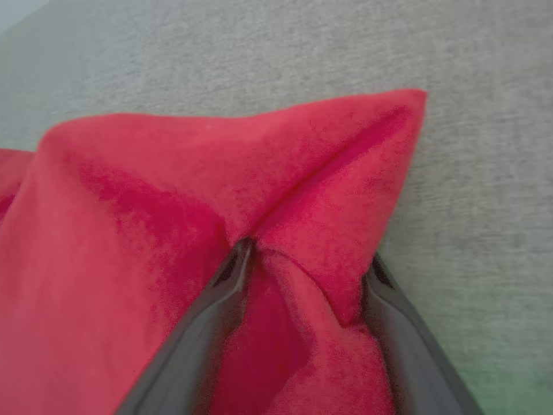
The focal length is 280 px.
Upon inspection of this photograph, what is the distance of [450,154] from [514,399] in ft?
0.246

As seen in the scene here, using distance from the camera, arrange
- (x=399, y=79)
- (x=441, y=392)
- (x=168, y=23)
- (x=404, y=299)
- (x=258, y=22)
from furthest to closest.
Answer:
(x=168, y=23) → (x=258, y=22) → (x=399, y=79) → (x=404, y=299) → (x=441, y=392)

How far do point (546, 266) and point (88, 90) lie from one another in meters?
0.261

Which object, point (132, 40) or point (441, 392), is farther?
point (132, 40)

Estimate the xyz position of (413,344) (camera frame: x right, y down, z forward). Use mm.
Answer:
(33, 33, 63)

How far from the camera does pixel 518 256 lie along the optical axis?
7.3cm

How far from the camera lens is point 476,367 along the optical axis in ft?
0.237

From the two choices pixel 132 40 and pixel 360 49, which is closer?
pixel 360 49

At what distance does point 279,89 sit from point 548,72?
95 millimetres

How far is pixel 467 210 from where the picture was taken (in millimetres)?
82

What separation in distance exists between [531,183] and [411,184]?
0.034 m

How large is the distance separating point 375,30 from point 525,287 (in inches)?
4.15

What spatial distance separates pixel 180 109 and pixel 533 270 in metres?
0.161

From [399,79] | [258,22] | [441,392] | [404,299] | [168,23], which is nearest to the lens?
[441,392]

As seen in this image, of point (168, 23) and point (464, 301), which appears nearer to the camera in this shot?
point (464, 301)

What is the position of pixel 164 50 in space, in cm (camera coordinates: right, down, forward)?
(-6.4, -9.0, 17.6)

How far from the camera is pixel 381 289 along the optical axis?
80 millimetres

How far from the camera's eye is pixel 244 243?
9.9 centimetres

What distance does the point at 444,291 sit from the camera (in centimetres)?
8.0

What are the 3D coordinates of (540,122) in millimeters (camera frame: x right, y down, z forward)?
(80, -26, 78)

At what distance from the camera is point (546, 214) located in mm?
72

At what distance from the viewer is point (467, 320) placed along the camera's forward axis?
7.5 cm

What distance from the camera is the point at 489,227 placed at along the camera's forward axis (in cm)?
7.8
